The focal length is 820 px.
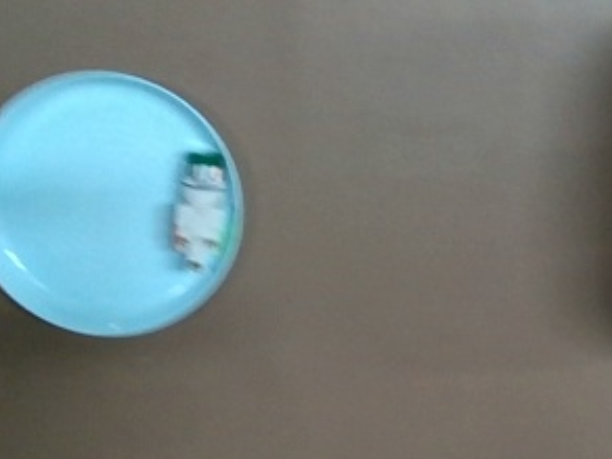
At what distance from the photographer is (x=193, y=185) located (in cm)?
54.7

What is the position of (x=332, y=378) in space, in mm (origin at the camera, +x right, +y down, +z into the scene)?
(20, 112, 614)

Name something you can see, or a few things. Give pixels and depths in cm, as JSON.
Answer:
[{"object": "blue plate", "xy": [70, 210], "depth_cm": 57.5}]

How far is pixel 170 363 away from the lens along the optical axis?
606mm

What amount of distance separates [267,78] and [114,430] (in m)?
0.29

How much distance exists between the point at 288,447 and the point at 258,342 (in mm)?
88

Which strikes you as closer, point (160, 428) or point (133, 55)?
point (133, 55)

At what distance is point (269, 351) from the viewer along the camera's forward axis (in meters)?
0.61

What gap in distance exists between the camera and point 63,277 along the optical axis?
1.917ft

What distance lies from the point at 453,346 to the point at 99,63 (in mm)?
328

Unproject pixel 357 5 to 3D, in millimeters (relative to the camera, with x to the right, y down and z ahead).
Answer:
(35, -154, 552)

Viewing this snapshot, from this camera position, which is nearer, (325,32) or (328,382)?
(325,32)

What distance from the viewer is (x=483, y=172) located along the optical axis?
22.93 inches

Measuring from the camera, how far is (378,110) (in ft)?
1.87

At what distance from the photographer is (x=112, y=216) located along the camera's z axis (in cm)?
57.7

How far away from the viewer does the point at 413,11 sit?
555mm

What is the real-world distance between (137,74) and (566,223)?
326 millimetres
